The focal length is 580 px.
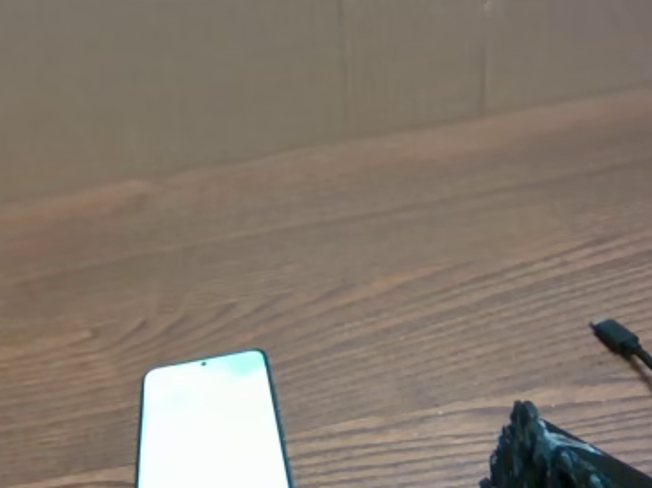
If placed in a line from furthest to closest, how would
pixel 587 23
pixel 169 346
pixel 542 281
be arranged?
pixel 587 23 → pixel 542 281 → pixel 169 346

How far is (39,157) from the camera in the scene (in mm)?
567

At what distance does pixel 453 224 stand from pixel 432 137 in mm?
175

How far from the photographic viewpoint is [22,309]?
41.0 centimetres

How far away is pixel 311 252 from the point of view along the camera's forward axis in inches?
17.66

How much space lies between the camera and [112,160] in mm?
587

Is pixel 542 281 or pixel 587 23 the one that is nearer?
pixel 542 281

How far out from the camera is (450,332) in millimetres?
362

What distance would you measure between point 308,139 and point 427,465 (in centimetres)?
41.2

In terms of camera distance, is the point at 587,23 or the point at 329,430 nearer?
the point at 329,430

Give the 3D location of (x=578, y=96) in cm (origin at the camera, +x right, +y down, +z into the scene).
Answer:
(26.9, -16.0, 67.1)

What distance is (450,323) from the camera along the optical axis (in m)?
0.37

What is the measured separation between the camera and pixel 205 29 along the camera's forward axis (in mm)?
547

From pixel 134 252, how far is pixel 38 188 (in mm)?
198

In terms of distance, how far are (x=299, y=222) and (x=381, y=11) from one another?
243mm

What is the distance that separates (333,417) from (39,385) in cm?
18.5

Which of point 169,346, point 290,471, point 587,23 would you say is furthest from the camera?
point 587,23

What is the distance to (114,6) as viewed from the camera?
517 mm

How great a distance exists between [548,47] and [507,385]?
0.44 meters

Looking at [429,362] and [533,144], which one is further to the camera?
[533,144]

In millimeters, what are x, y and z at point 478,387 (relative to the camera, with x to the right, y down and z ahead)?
(79, 76, 324)

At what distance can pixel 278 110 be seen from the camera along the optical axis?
60.3cm

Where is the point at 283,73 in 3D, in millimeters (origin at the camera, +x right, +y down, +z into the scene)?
(-44, -173, 586)
